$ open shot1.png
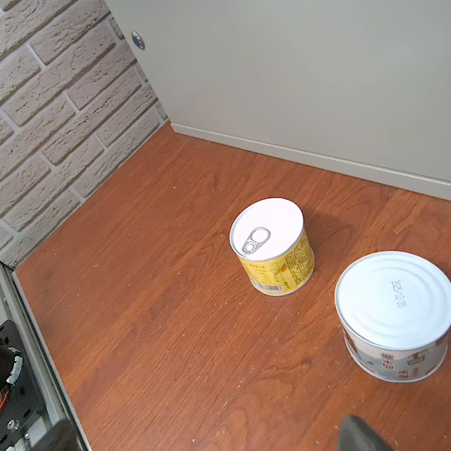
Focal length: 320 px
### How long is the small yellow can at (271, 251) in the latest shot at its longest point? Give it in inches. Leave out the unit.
3.8

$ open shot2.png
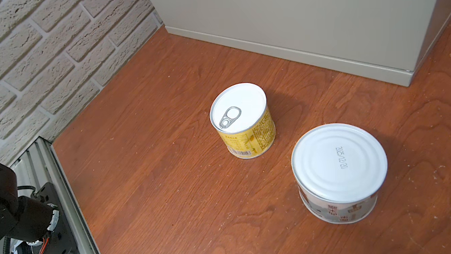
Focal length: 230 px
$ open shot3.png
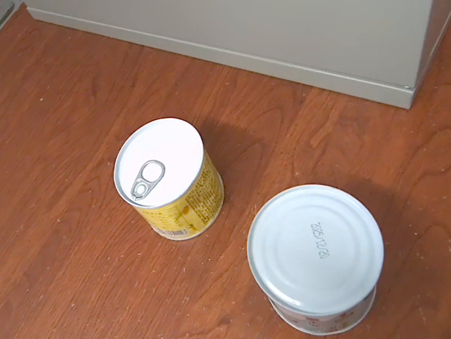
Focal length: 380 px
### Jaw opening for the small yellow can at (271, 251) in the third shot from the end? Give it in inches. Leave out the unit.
2.6

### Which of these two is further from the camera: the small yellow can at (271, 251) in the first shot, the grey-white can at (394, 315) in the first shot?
small yellow can

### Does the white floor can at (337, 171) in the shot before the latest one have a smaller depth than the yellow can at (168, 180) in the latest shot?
Yes

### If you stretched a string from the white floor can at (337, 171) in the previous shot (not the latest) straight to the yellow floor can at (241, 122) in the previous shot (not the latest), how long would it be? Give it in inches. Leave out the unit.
4.5

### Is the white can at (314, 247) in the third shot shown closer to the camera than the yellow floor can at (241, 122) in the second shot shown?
Yes

